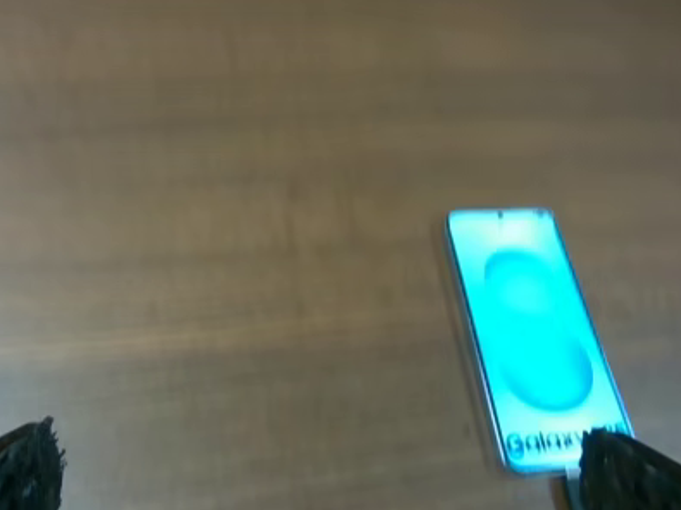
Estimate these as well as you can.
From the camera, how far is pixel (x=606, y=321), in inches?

13 in.

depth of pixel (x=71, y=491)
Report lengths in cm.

23 cm.

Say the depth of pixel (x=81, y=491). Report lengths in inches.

9 in.

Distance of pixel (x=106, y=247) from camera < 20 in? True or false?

True.

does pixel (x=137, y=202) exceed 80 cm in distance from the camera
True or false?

False.

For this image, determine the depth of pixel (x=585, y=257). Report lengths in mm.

342 mm.

